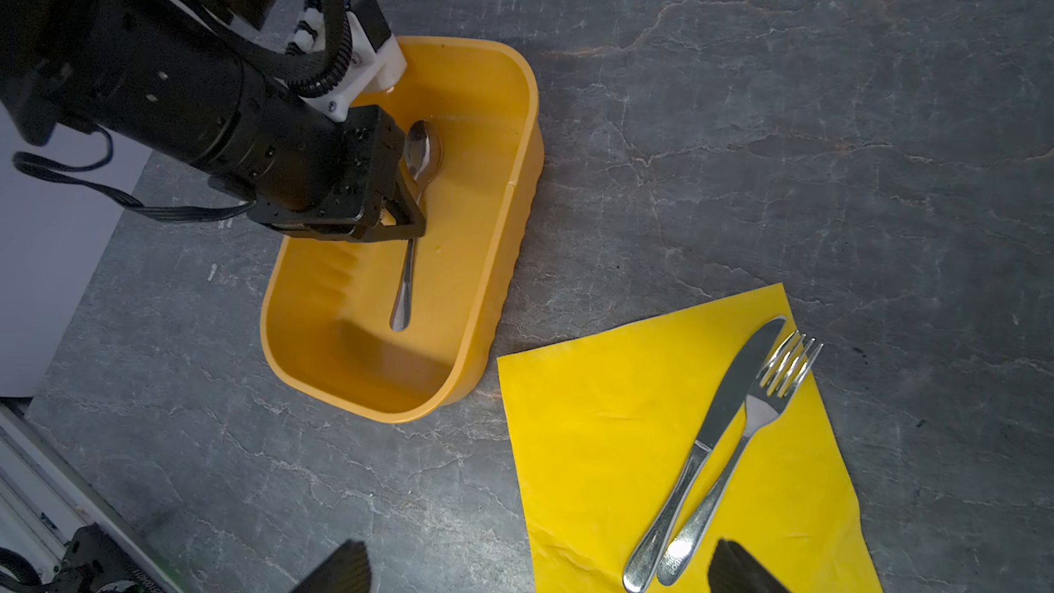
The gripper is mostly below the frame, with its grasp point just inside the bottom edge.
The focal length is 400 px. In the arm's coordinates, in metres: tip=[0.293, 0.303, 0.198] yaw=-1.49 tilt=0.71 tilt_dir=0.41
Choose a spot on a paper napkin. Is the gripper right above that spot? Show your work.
Paper napkin: pixel (604, 462)
Spot straight below the gripper: (606, 470)
Gap right in the picture ≈ -0.001 m
Gap up in the picture ≈ 0.005 m
Picture right, in the arm's axes = (cos(yaw), sin(yaw)) = (cos(-1.49), sin(-1.49)) = (0.081, -0.997)
Picture up, in the arm's axes = (-sin(yaw), cos(yaw)) = (0.997, 0.081)
Move = gap right × picture right + gap up × picture up = -0.001 × (0.081, -0.997) + 0.005 × (0.997, 0.081) = (0.005, 0.001) m
Target = tip + move = (0.293, 0.303) + (0.005, 0.001) = (0.298, 0.304) m
Length of the move = √(0.005² + 0.001²) = 0.005 m
Lined up (within 0.02 m)? 0.005 < 0.02, so yes
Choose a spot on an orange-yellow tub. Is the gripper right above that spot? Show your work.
Orange-yellow tub: pixel (498, 250)
Spot straight below the gripper: (606, 470)
Gap right in the picture ≈ -0.056 m
Gap up in the picture ≈ 0.128 m
Picture right, in the arm's axes = (cos(yaw), sin(yaw)) = (cos(-1.49), sin(-1.49)) = (0.081, -0.997)
Picture up, in the arm's axes = (-sin(yaw), cos(yaw)) = (0.997, 0.081)
Move = gap right × picture right + gap up × picture up = -0.056 × (0.081, -0.997) + 0.128 × (0.997, 0.081) = (0.123, 0.066) m
Target = tip + move = (0.293, 0.303) + (0.123, 0.066) = (0.416, 0.369) m
Length of the move = √(0.123² + 0.066²) = 0.140 m
Lined up (within 0.02 m)? 0.140 ≥ 0.02, so no
